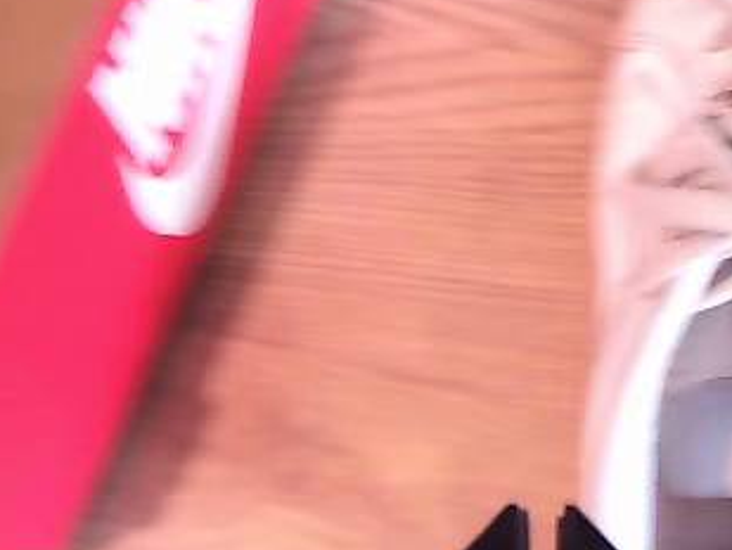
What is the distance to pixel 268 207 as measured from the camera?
376mm

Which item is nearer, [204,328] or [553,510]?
[553,510]

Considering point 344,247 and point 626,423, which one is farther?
point 344,247

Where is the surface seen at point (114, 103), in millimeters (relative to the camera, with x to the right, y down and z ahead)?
(-65, -45, 297)

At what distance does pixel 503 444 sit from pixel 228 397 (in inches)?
3.75

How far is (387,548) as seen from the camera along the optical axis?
321mm

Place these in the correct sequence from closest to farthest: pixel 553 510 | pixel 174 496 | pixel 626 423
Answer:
pixel 626 423 → pixel 553 510 → pixel 174 496

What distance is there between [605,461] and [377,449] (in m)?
0.118

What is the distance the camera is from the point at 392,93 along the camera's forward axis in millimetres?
371

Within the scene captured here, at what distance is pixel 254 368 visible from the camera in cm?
35.8

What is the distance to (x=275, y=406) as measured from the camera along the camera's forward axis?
1.151ft

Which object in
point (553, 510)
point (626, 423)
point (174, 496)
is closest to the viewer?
point (626, 423)

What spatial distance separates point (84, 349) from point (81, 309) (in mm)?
14

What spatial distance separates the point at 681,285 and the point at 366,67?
179mm

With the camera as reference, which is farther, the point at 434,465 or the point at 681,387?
the point at 434,465

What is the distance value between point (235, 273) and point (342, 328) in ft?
0.151

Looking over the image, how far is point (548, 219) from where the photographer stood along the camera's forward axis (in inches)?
13.09

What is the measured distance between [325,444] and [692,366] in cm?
12.8

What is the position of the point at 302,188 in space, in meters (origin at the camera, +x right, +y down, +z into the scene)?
(-0.021, -0.029, 0.373)

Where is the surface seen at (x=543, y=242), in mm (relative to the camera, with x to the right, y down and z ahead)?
(55, -10, 331)

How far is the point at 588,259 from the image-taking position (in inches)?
12.71

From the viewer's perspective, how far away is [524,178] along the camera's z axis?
0.340 meters

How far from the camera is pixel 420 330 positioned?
1.110 feet
